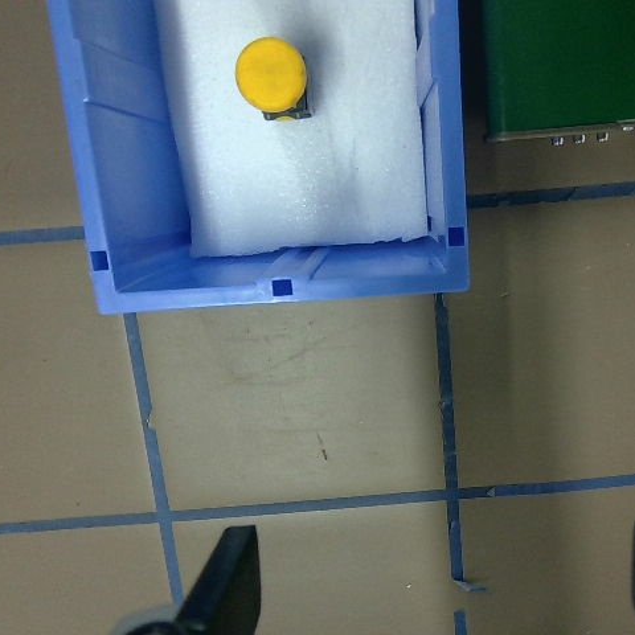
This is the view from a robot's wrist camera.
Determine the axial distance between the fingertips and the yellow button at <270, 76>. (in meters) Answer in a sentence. Measured along the approach axis, the fingertips are short of the yellow button at <270, 76> by 0.192 m.
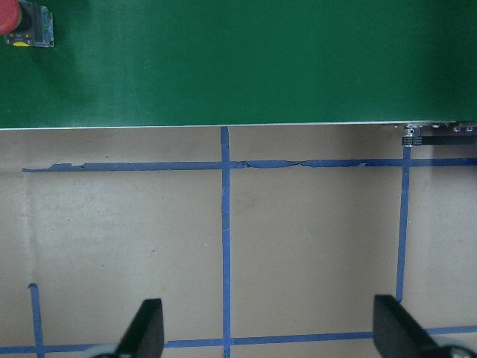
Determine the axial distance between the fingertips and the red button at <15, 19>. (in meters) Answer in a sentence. Measured along the approach axis, the fingertips are short of the red button at <15, 19> by 0.157 m.
